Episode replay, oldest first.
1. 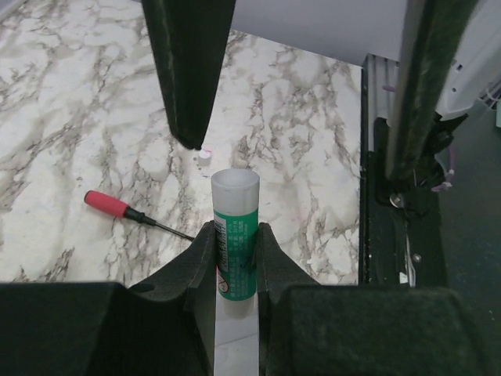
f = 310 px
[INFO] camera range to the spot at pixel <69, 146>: 0.459m.
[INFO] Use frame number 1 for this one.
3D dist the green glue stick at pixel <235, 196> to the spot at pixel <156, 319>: 0.080m.
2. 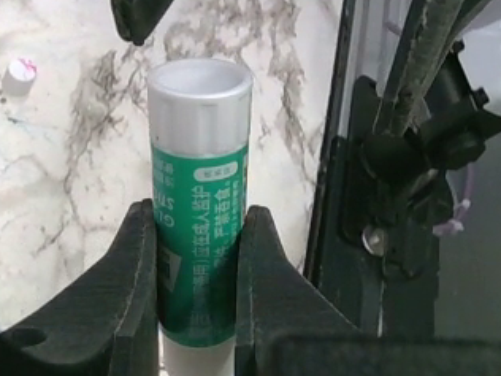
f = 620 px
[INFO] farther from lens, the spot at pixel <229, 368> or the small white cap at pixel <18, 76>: The small white cap at pixel <18, 76>.
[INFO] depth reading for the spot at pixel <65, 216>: 0.419m.
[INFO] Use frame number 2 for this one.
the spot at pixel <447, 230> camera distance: 0.620m.
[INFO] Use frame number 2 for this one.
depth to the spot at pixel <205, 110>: 0.109m.
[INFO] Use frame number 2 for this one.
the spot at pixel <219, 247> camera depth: 0.127m.
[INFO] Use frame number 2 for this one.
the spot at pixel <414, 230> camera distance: 0.585m.
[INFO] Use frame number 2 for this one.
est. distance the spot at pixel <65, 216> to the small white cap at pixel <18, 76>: 0.102m.
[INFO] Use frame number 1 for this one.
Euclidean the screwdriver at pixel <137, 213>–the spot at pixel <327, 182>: 0.299m.
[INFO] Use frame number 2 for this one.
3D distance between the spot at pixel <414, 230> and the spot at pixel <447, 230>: 0.055m.
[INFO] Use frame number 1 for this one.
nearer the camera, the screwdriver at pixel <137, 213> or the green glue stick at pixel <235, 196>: The green glue stick.
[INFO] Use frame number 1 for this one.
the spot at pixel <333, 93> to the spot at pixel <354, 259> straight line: 0.354m.
